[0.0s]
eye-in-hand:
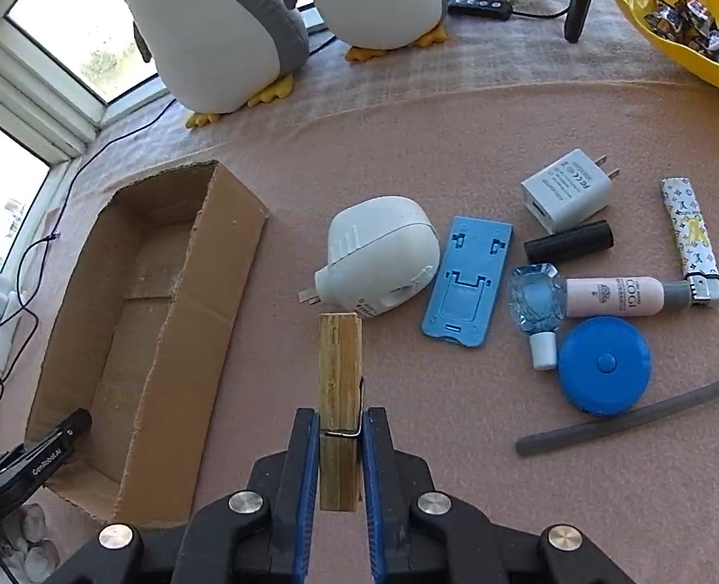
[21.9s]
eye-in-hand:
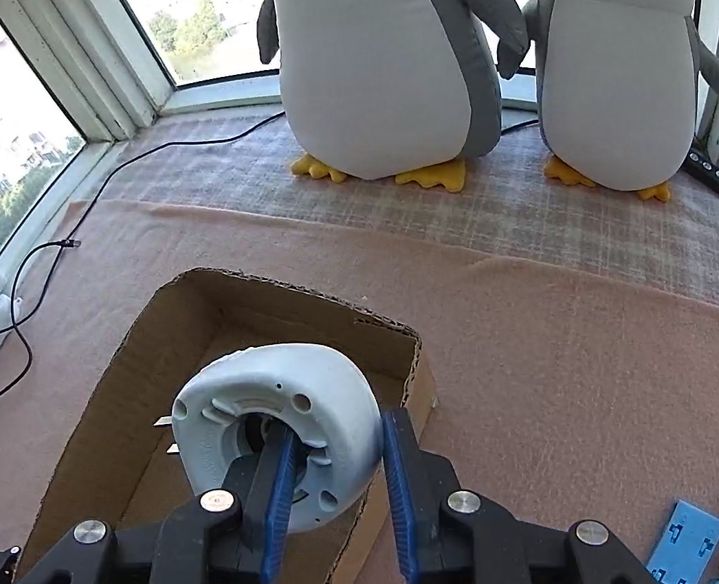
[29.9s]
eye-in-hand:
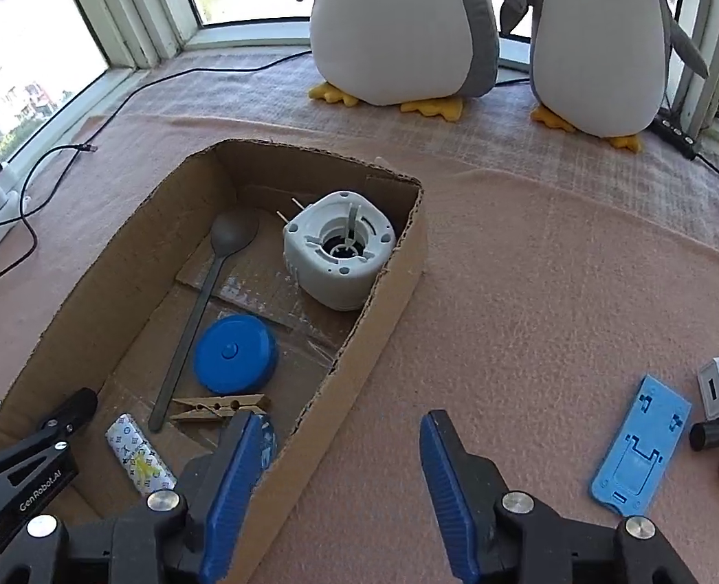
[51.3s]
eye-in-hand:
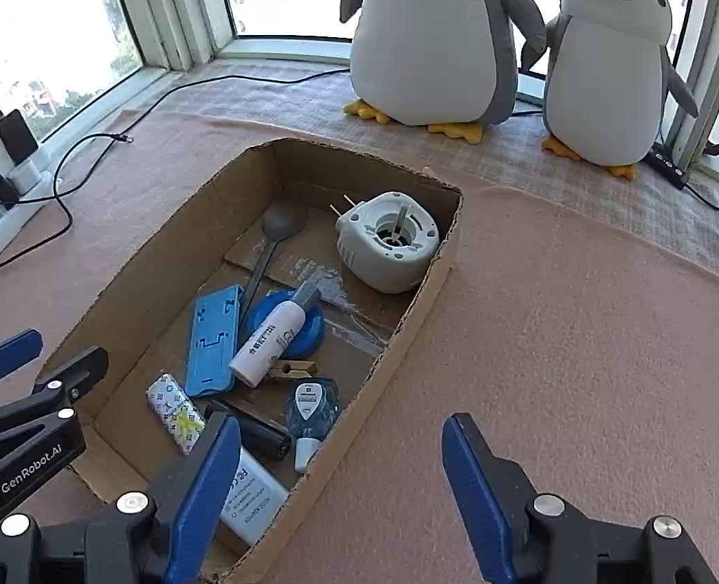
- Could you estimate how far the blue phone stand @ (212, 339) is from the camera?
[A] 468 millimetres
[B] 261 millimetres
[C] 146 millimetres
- [B]
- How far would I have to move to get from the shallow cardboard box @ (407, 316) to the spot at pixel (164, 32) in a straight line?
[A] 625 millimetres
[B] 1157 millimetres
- [A]
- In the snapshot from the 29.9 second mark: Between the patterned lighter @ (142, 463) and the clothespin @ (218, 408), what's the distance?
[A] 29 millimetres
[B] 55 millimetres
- [B]
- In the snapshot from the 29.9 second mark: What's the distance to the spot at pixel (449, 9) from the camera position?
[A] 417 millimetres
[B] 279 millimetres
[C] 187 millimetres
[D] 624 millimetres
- [B]
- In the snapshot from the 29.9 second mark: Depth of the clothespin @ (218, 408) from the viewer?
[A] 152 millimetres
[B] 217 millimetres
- [B]
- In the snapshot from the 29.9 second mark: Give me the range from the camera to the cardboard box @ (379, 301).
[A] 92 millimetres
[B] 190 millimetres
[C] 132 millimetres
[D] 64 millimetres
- [B]
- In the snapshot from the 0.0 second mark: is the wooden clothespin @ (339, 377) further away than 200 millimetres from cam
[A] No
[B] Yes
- [A]
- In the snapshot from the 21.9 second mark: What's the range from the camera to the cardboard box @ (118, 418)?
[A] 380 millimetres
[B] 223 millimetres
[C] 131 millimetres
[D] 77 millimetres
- [B]
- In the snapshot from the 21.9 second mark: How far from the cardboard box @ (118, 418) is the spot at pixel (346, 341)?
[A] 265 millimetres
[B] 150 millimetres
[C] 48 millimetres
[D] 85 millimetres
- [B]
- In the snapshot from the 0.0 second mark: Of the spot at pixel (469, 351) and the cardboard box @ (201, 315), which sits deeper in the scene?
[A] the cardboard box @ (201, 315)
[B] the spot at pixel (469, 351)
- [A]
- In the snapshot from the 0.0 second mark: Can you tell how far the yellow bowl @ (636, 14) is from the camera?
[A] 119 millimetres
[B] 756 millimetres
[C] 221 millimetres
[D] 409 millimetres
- [C]
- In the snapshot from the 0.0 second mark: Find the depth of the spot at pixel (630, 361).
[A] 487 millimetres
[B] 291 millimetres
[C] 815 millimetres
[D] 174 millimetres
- [D]
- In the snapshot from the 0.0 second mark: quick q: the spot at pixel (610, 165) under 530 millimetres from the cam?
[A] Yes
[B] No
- [A]
